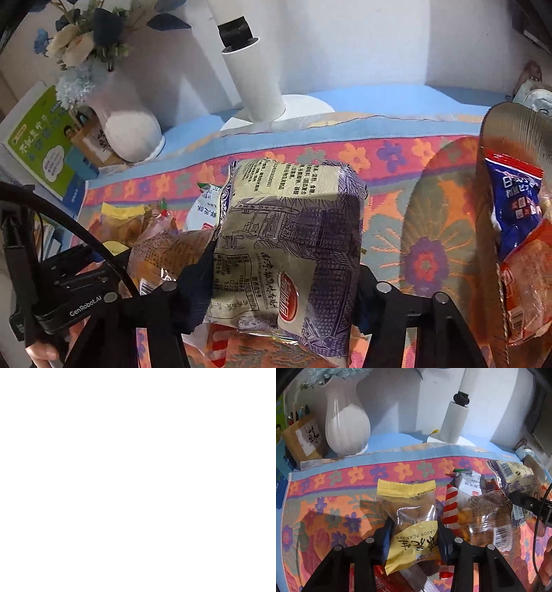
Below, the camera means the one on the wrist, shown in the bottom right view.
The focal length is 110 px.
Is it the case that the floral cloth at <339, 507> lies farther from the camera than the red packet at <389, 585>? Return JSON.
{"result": true}
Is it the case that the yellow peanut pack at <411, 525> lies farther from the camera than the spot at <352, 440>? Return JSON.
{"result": false}
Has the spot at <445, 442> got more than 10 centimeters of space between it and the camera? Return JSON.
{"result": true}
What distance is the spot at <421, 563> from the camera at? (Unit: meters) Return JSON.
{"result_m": 0.100}
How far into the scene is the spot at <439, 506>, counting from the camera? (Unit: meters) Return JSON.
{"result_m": 0.149}
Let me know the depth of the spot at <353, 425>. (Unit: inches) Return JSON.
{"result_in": 5.9}
